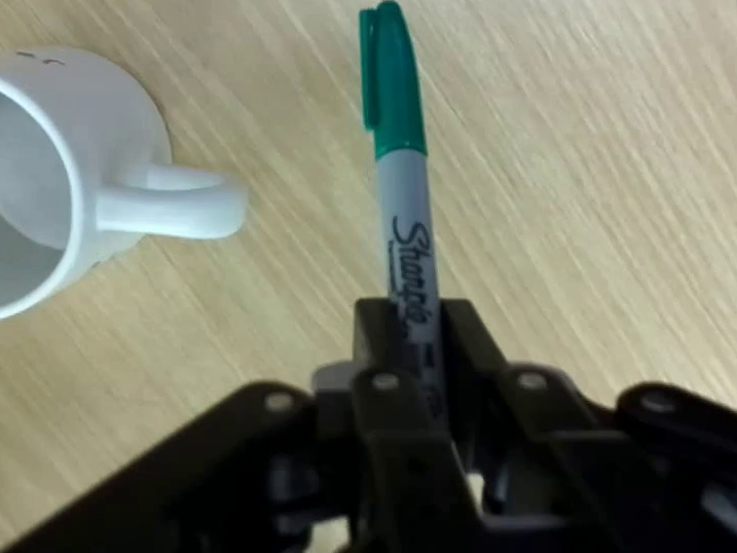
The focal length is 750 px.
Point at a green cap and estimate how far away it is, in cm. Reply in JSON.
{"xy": [390, 81], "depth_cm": 19.3}
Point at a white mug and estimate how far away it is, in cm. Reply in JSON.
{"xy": [6, 179], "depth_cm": 35.5}
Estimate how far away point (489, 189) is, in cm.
33.4
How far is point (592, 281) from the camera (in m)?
0.34
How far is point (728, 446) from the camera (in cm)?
10.9
